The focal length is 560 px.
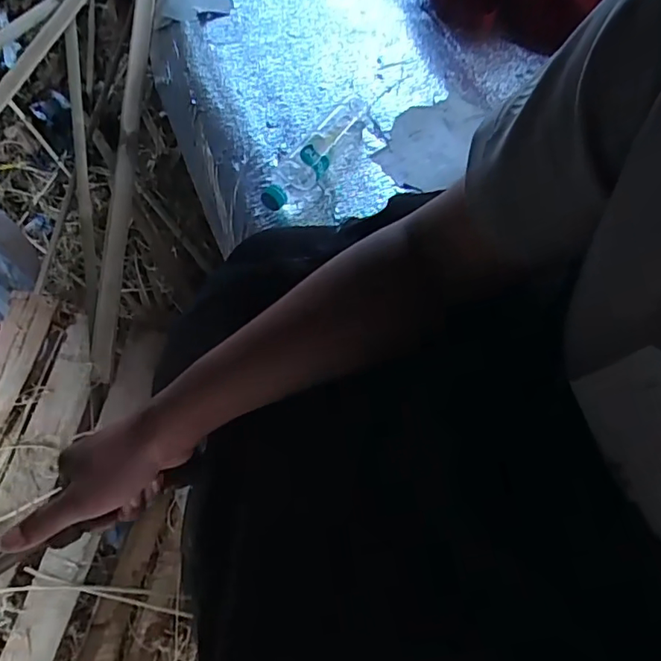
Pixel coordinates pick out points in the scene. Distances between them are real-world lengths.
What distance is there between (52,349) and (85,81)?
99.6cm

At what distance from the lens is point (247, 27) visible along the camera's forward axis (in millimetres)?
949

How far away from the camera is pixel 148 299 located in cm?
124.6

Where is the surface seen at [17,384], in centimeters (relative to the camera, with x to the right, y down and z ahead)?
(-49.9, 8.5, 85.4)

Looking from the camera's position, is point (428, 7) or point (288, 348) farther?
point (428, 7)

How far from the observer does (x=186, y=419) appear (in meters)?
0.415

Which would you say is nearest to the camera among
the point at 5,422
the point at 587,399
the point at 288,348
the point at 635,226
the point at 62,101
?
the point at 635,226

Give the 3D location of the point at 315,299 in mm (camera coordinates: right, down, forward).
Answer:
(-12, -25, 430)

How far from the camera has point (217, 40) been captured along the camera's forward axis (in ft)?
3.021

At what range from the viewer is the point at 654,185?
239 millimetres

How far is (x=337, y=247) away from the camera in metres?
0.487

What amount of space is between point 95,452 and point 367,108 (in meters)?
0.644

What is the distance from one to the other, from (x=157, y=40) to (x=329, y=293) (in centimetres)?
80.6

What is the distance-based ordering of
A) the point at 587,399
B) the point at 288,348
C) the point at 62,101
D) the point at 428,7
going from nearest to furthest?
the point at 587,399
the point at 288,348
the point at 428,7
the point at 62,101

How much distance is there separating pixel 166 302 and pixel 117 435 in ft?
2.896

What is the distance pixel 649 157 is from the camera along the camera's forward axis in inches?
9.24

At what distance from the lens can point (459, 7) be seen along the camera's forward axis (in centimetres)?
100.6

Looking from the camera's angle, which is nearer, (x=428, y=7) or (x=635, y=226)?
(x=635, y=226)

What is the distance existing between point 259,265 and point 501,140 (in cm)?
24.8

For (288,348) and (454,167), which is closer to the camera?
(288,348)

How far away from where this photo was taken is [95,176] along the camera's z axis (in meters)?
1.514

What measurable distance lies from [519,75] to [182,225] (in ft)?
2.780

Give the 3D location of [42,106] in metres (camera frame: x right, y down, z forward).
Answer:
(-0.863, -0.669, 1.582)
